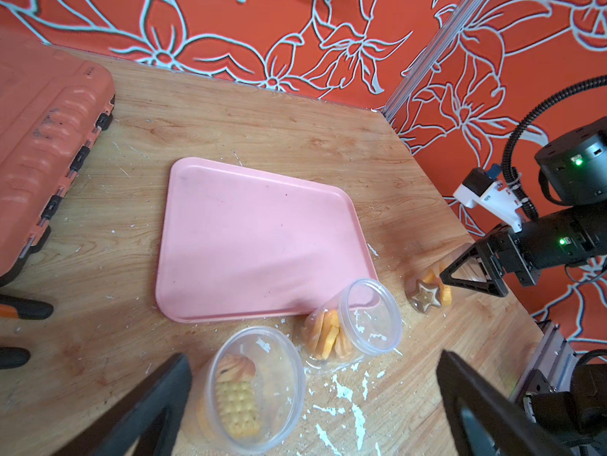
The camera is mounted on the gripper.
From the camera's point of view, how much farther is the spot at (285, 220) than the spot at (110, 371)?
about 6.9 in
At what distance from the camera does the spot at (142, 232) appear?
about 11.8 in
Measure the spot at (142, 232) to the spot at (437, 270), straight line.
about 16.5 in
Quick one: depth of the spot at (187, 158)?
about 14.4 in
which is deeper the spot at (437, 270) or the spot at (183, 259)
the spot at (437, 270)
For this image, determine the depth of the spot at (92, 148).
about 12.8 in
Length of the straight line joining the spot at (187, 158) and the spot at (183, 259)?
about 5.6 in
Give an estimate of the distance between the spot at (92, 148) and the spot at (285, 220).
about 10.3 in
